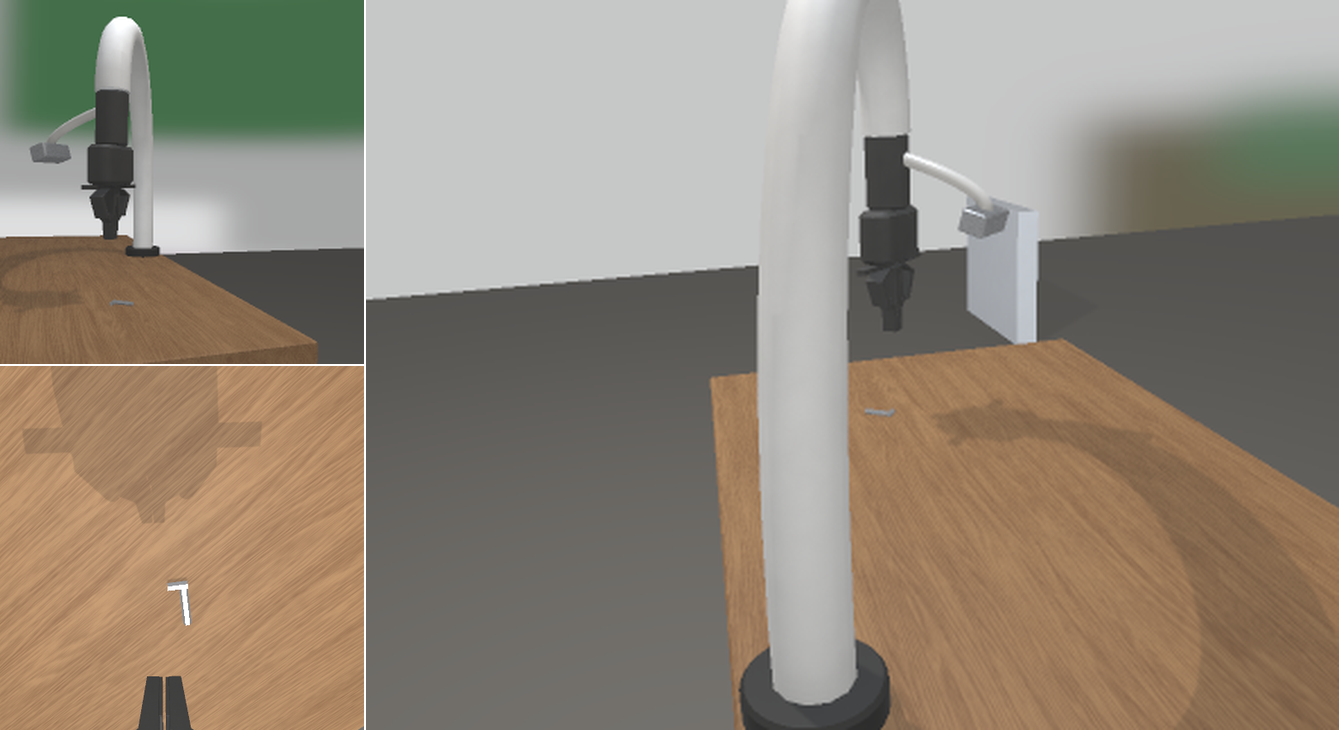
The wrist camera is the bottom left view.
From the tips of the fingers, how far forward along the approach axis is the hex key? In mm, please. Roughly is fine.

Around 93 millimeters to go.

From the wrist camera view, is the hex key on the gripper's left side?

nope

